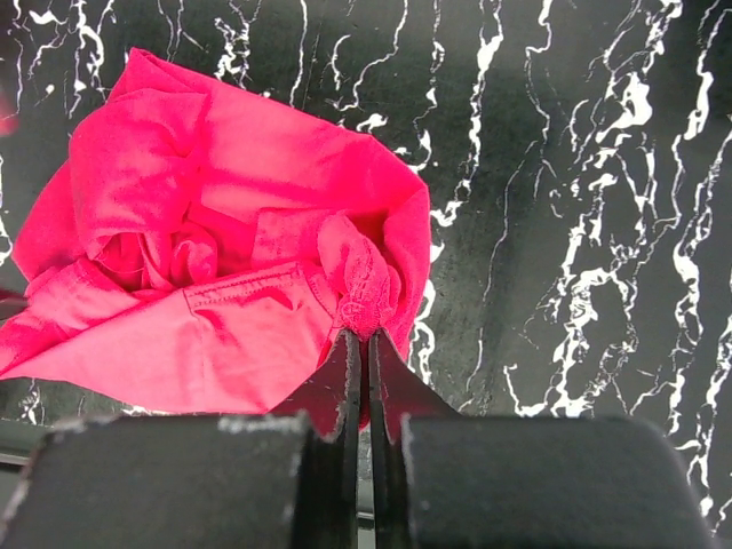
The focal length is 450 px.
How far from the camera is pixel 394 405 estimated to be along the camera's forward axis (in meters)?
0.084

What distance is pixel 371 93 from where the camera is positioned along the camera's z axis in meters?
0.335

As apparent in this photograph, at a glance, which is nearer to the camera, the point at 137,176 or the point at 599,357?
the point at 137,176

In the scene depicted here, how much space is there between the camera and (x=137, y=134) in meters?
0.277

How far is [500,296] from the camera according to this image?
1.190 ft

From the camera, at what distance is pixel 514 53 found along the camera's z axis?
33.8cm

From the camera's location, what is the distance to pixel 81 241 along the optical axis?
0.935ft

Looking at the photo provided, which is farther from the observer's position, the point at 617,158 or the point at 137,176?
the point at 617,158

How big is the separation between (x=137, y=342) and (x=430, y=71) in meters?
0.287

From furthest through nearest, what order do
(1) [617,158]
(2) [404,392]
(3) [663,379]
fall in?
1. (3) [663,379]
2. (1) [617,158]
3. (2) [404,392]

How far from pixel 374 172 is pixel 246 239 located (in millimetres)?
104

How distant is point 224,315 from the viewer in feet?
0.979

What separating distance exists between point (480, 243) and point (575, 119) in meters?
0.121

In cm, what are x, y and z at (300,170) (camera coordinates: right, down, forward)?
(-4.8, -7.4, 30.4)

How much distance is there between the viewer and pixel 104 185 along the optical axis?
27.5 centimetres

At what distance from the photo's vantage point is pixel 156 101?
28.2 cm

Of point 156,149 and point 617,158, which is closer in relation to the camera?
point 156,149

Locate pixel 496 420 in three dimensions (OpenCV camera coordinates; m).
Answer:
(0.010, 0.011, 0.034)

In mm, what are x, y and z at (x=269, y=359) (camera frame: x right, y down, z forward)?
(-70, 56, 311)

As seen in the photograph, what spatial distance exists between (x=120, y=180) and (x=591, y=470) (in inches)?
12.15

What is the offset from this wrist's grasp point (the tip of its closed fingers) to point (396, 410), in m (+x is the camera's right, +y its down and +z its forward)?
(0.006, 0.005, -0.067)

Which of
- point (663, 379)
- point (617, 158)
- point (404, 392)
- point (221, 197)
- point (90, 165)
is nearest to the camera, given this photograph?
point (404, 392)

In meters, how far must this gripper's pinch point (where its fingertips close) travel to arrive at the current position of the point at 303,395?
0.060

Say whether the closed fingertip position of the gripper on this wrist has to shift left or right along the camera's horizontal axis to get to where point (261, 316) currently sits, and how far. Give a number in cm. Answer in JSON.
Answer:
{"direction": "left", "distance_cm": 7.1}

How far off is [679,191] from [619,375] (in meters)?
0.160

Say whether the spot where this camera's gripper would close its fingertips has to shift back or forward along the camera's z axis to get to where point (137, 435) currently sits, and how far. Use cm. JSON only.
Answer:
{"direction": "back", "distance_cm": 11.5}

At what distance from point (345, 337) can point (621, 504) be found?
0.349ft
